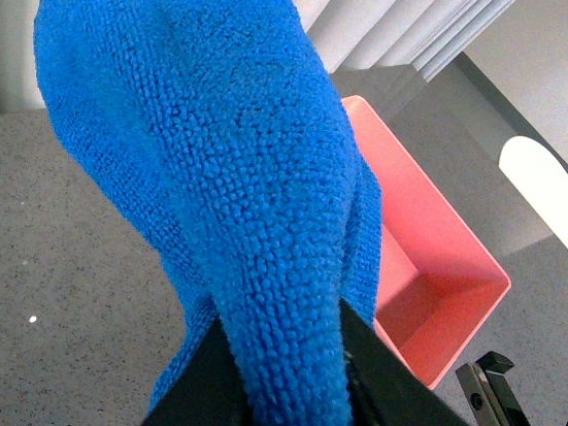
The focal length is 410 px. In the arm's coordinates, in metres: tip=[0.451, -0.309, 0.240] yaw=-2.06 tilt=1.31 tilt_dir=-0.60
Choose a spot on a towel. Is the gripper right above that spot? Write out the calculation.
Towel: pixel (191, 97)
Where the gripper would land: (273, 285)
Gap right in the picture ≈ -0.032 m
Gap up in the picture ≈ 0.025 m
Picture right, in the arm's axes = (cos(yaw), sin(yaw)) = (cos(-2.06), sin(-2.06)) = (-0.470, -0.883)
Picture up, in the arm's axes = (-sin(yaw), cos(yaw)) = (0.883, -0.470)
Move = gap right × picture right + gap up × picture up = -0.032 × (-0.470, -0.883) + 0.025 × (0.883, -0.470) = (0.037, 0.017) m
Target = tip + move = (0.451, -0.309) + (0.037, 0.017) = (0.488, -0.292) m
Distance to move = √(0.037² + 0.017²) = 0.041 m
Lined up (within 0.02 m)? 0.041 ≥ 0.02, so no
